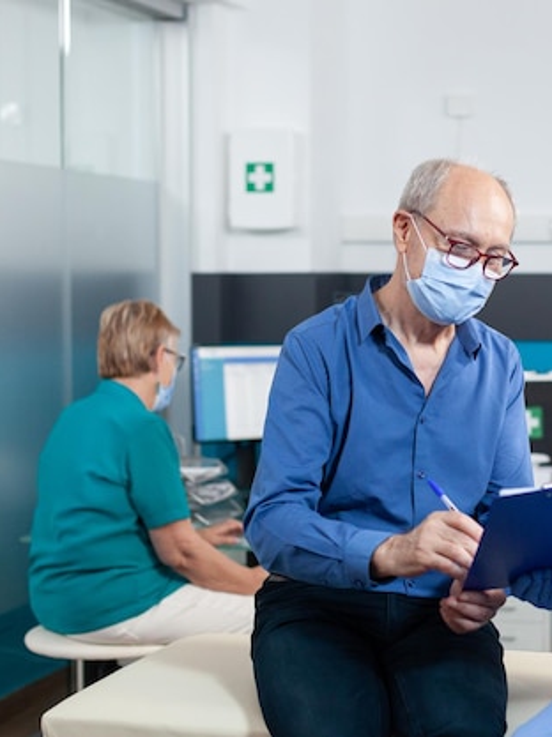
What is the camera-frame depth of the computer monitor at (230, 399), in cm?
428.1
